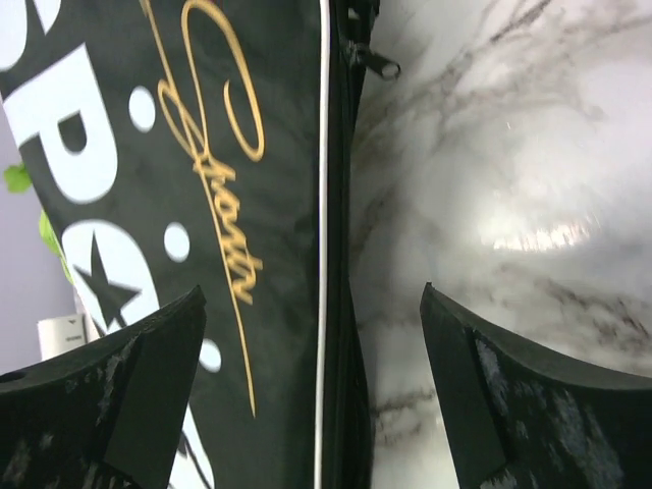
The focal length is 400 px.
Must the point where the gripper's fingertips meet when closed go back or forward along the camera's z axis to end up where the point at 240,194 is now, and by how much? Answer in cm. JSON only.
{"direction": "forward", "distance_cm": 3.0}

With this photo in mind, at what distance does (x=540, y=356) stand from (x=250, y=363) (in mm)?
146

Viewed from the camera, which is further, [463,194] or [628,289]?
[463,194]

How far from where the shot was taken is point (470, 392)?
0.100m

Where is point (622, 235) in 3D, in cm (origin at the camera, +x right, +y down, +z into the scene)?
(10.7, -0.4, 14.3)

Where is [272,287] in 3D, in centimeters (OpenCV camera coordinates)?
(-2.6, 1.9, 18.3)

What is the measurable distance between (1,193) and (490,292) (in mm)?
888

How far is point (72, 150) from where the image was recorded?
0.739 ft

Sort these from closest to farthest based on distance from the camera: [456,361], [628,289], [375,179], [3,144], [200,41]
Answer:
[456,361], [628,289], [200,41], [375,179], [3,144]

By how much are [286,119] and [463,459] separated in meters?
0.133

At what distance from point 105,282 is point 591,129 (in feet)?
0.852

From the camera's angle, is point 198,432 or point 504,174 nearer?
point 504,174

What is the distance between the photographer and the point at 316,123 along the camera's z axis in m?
0.158

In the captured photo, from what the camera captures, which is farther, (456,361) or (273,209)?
(273,209)

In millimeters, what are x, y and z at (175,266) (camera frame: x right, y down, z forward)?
(-79, 10, 207)

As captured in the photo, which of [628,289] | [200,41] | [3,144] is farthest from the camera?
[3,144]

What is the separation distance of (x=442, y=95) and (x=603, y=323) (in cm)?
12.0

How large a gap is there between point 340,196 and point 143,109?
4.33 inches

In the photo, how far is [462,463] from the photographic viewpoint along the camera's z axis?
0.107 meters

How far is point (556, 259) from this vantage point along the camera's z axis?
0.524 feet

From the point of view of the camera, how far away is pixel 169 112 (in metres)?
0.189

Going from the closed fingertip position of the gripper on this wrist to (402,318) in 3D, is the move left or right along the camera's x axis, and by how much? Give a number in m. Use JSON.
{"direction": "right", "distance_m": 0.046}

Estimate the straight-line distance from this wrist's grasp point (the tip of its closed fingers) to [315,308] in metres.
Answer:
0.028

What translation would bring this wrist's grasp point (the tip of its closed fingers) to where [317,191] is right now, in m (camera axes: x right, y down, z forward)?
(0.001, -0.042, 0.014)

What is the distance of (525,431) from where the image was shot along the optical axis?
0.072m

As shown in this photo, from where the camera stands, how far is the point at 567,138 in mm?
153

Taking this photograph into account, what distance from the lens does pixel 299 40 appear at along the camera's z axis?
15.4cm
